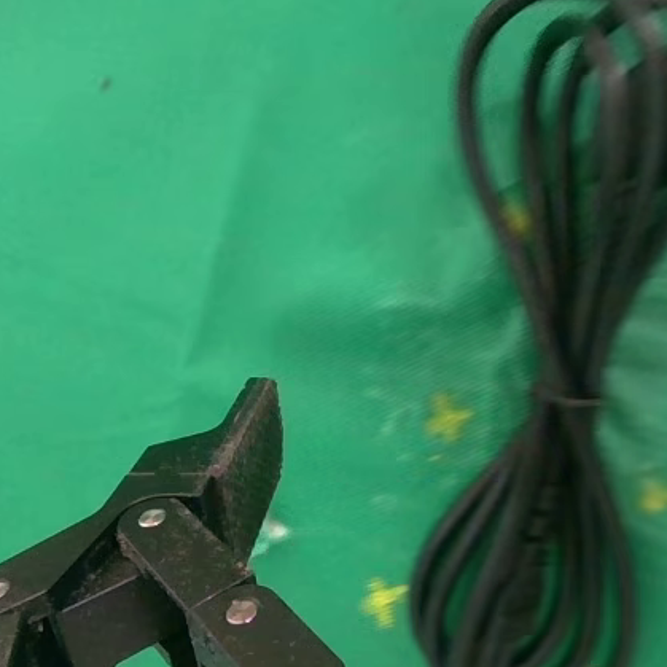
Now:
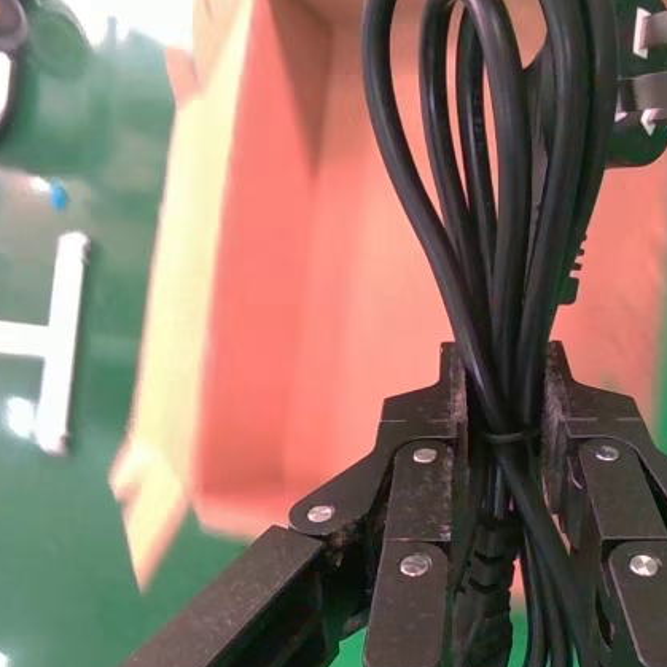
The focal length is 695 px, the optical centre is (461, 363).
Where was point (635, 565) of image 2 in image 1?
on the gripper
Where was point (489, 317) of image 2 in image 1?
moved
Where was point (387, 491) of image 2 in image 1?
on the gripper
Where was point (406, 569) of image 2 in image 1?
on the gripper
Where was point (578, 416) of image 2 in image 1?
on the gripper
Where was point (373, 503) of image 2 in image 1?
on the gripper
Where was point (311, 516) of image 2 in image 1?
on the gripper
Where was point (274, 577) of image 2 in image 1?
on the gripper
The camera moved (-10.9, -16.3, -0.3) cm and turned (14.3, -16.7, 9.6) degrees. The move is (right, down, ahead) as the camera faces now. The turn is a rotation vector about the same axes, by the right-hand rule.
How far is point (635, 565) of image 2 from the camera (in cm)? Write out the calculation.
Same point in image 1: it moves with the camera, so can't triangulate
Estimated depth ≈ 9.3 cm
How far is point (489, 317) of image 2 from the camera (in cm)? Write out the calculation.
Same point in image 1: it moved, so can't triangulate
Estimated depth ≈ 14.1 cm
